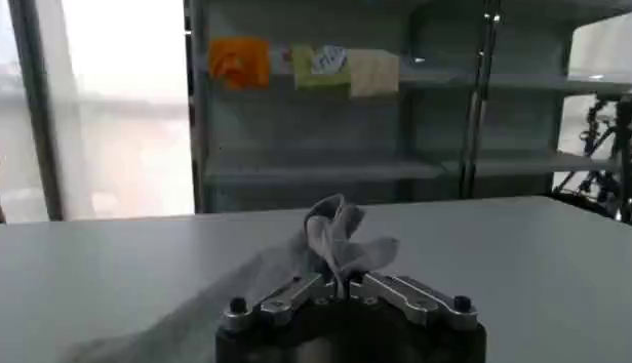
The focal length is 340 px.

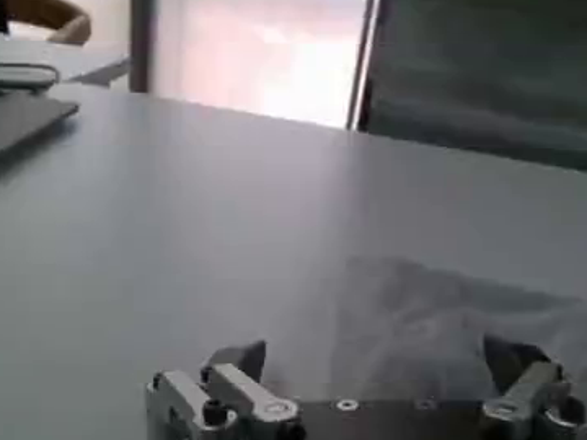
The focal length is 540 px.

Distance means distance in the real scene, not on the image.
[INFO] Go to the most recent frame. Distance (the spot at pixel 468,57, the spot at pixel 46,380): 141 cm
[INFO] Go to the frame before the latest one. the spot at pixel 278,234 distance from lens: 53 cm
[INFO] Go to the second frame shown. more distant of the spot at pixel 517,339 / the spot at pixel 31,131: The spot at pixel 31,131
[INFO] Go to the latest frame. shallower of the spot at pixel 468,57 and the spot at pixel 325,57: The spot at pixel 468,57
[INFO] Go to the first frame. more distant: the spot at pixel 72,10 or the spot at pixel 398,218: The spot at pixel 72,10
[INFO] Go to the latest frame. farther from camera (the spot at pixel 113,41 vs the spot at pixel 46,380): The spot at pixel 113,41
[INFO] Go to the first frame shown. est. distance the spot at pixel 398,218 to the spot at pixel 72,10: 161 cm
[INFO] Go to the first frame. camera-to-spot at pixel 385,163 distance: 135 cm
